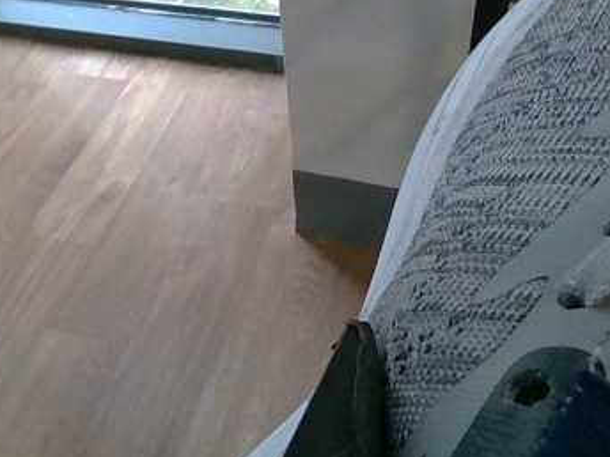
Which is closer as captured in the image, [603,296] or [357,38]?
[603,296]

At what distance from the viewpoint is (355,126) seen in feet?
2.417

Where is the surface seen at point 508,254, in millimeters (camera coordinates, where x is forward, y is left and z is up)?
(88, -25, -3)

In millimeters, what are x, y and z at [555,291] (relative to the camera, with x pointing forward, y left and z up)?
(79, -28, -7)

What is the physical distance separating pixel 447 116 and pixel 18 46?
1.283 metres

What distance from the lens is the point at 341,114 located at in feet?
2.393

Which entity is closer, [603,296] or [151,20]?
[603,296]

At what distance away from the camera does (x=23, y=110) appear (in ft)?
3.718

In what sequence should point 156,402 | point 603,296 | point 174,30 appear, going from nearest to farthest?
point 603,296
point 156,402
point 174,30

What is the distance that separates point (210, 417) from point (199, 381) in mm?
45

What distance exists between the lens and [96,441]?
2.425 feet

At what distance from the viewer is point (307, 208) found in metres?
0.865

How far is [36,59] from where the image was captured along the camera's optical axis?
4.038 ft

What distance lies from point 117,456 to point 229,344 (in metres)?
0.164

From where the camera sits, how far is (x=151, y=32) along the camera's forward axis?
1.214m

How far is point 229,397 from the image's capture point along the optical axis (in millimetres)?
762

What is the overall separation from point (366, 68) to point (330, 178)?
0.169 meters

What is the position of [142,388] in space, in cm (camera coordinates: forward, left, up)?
(77.8, 17.6, -17.3)

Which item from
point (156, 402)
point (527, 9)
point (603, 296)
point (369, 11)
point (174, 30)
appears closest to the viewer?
point (603, 296)

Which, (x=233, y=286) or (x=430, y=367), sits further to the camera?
(x=233, y=286)

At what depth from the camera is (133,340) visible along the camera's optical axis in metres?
0.819

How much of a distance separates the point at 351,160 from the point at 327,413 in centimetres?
70.8

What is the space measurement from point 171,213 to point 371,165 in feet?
1.030
